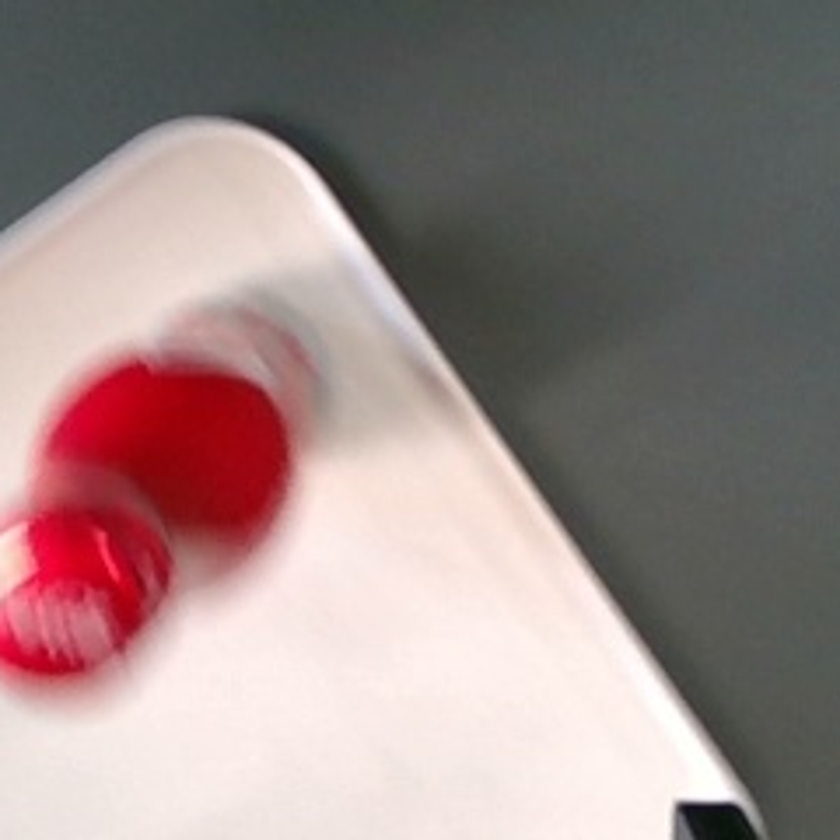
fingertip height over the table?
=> 21.6 cm
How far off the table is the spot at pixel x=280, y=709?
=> 0.0 cm
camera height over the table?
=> 36.0 cm
